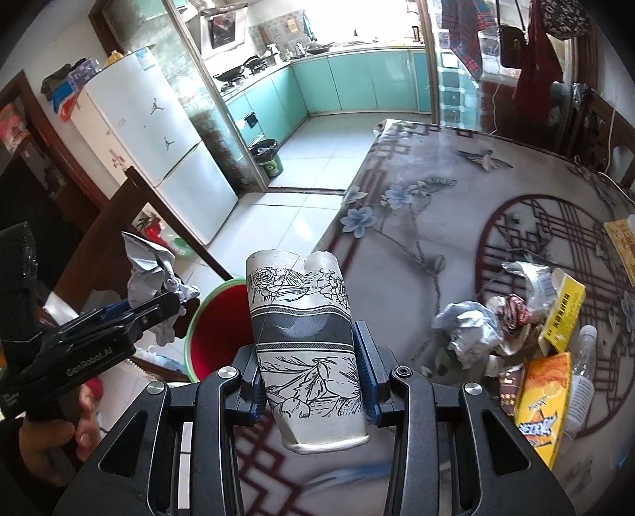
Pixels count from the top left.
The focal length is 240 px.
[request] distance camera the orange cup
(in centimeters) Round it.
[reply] I don't see the orange cup anywhere in the frame.
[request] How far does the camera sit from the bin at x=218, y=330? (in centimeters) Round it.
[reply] About 54 centimetres
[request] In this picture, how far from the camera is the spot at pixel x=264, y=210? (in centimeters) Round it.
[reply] About 173 centimetres
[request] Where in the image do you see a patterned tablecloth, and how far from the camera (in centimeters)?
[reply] x=416, y=222, 36 centimetres
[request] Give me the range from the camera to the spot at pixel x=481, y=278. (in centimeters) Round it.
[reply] About 28 centimetres
